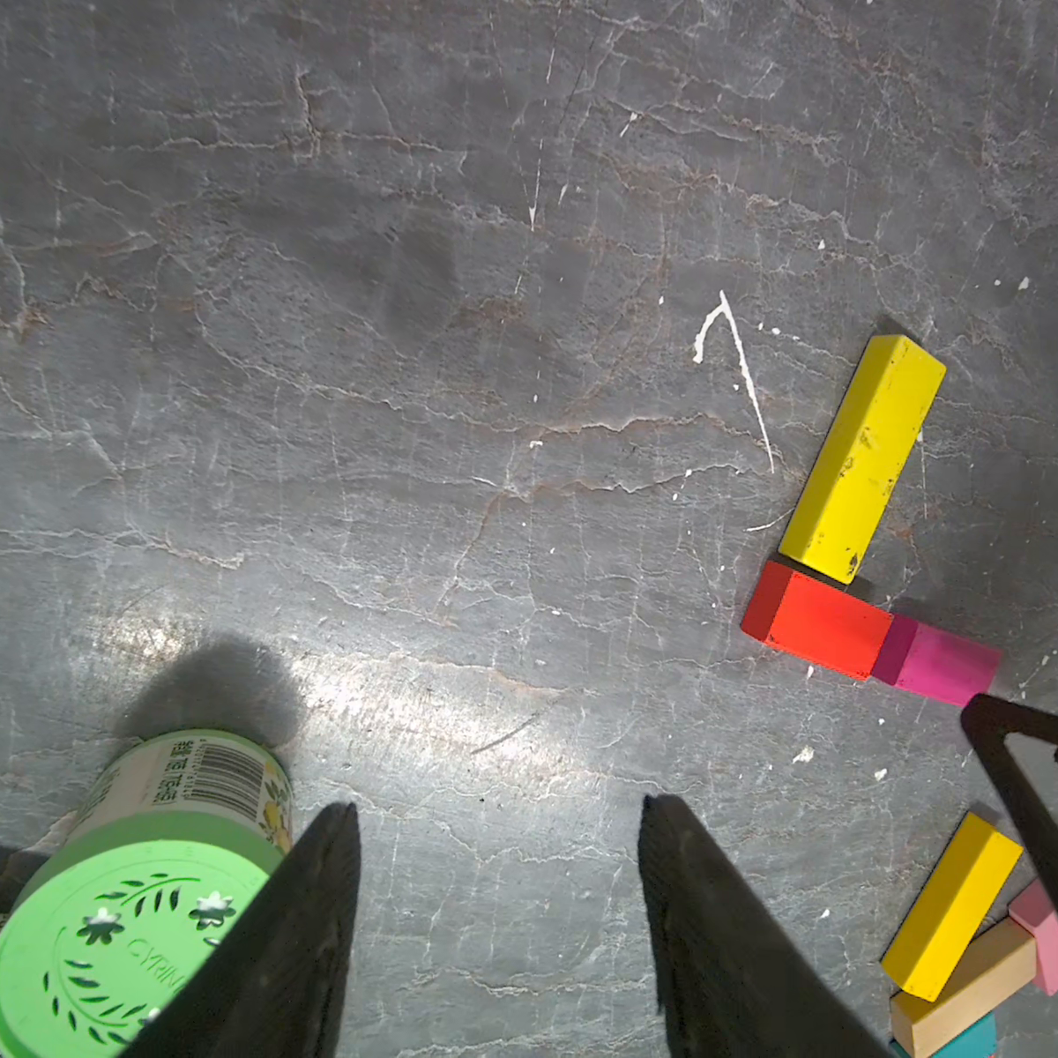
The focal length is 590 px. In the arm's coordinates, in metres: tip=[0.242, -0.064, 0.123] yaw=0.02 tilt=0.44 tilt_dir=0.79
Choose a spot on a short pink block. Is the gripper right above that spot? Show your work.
Short pink block: pixel (929, 663)
Spot straight below the gripper: (396, 615)
Error right in the picture ≈ 0.222 m
Error up in the picture ≈ -0.038 m
Picture right, in the arm's axes = (cos(yaw), sin(yaw)) = (cos(0.02), sin(0.02)) = (1.000, 0.020)
Picture up, in the arm's axes = (-sin(yaw), cos(yaw)) = (-0.020, 1.000)
Move = error right × picture right + error up × picture up = 0.222 × (1.000, 0.020) + (-0.038) × (-0.020, 1.000) = (0.223, -0.034) m
Goal = tip + move = (0.242, -0.064) + (0.223, -0.034) = (0.465, -0.098) m
Length of the move = √(0.223² + (-0.034)²) = 0.226 m
Lined up (within 0.02 m)? 0.226 ≥ 0.02, so no
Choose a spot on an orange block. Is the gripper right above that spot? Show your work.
Orange block: pixel (806, 619)
Spot straight below the gripper: (396, 615)
Error right in the picture ≈ 0.157 m
Error up in the picture ≈ -0.013 m
Picture right, in the arm's axes = (cos(yaw), sin(yaw)) = (cos(0.02), sin(0.02)) = (1.000, 0.020)
Picture up, in the arm's axes = (-sin(yaw), cos(yaw)) = (-0.020, 1.000)
Move = error right × picture right + error up × picture up = 0.157 × (1.000, 0.020) + (-0.013) × (-0.020, 1.000) = (0.157, -0.010) m
Goal = tip + move = (0.242, -0.064) + (0.157, -0.010) = (0.399, -0.074) m
Length of the move = √(0.157² + (-0.010)²) = 0.157 m
Lined up (within 0.02 m)? 0.157 ≥ 0.02, so no
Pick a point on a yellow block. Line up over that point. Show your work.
Yellow block: pixel (882, 413)
Spot straight below the gripper: (396, 615)
Error right in the picture ≈ 0.184 m
Error up in the picture ≈ 0.061 m
Picture right, in the arm's axes = (cos(yaw), sin(yaw)) = (cos(0.02), sin(0.02)) = (1.000, 0.020)
Picture up, in the arm's axes = (-sin(yaw), cos(yaw)) = (-0.020, 1.000)
Move = error right × picture right + error up × picture up = 0.184 × (1.000, 0.020) + 0.061 × (-0.020, 1.000) = (0.183, 0.065) m
Goal = tip + move = (0.242, -0.064) + (0.183, 0.065) = (0.425, 0.001) m
Length of the move = √(0.183² + 0.065²) = 0.194 m
Lined up before moving (within 0.02 m)? 0.194 ≥ 0.02, so no
